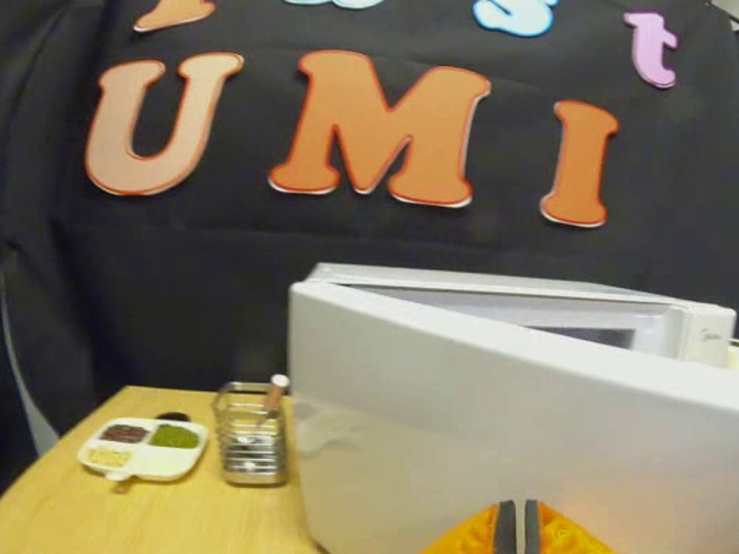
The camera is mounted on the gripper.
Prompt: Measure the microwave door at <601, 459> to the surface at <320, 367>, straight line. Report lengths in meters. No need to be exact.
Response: Approximately 0.18 metres.

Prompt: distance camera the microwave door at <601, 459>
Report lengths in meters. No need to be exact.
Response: Roughly 0.11 metres.

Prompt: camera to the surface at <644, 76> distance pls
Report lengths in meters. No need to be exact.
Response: Estimated at 0.86 metres.

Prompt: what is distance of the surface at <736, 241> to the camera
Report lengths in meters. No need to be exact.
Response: Maybe 0.89 metres.

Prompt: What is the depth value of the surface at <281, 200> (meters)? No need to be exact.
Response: It's 0.80 metres away.

